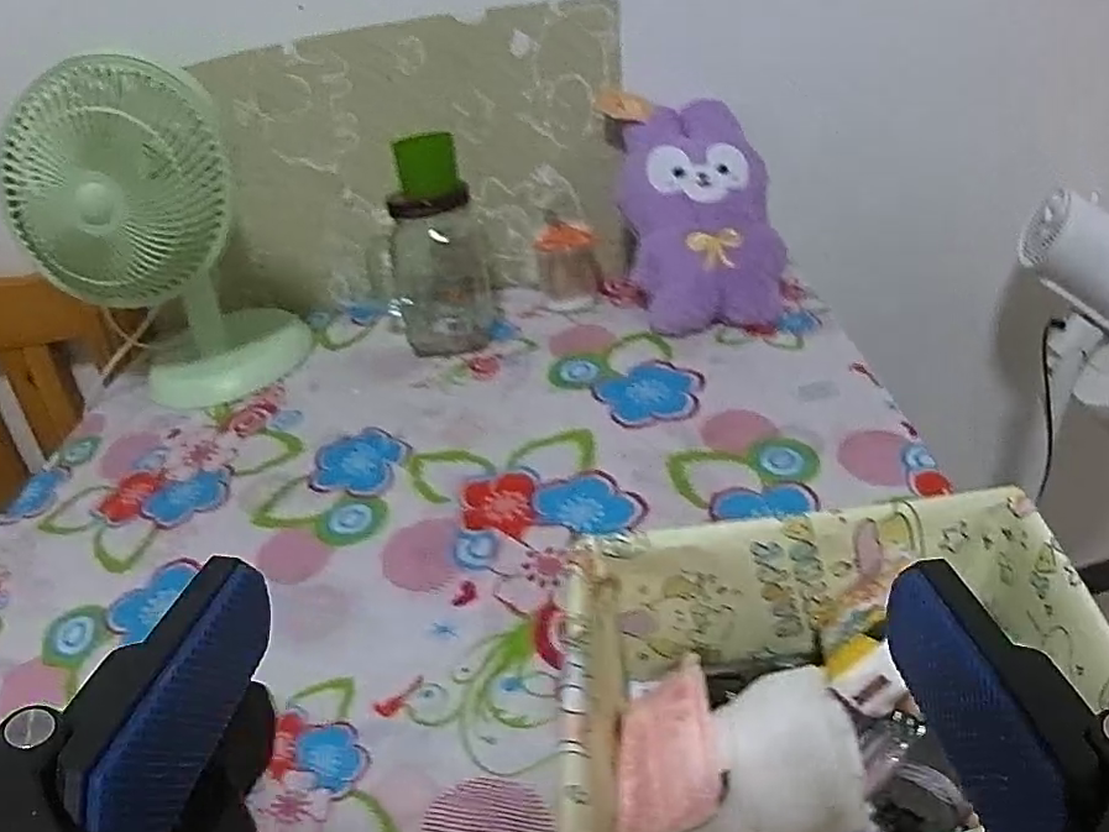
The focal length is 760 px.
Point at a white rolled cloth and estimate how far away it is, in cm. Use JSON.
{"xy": [788, 778], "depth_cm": 21.1}
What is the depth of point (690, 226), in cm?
63.5
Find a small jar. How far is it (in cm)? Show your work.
Pixel: (571, 258)
Edge pixels: (561, 217), (574, 307)
Apparent span = √((574 - 561)² + (307 - 217)²) = 91 px
Real span ≈ 8.8 cm
Depth = focal length · real span / apparent span = 760 · 8.8 / 91 = 73.5 cm
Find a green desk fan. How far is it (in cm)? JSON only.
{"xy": [126, 234], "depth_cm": 50.6}
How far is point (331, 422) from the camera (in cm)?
58.2
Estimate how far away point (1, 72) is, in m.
0.627
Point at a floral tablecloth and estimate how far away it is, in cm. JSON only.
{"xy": [386, 469], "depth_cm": 51.8}
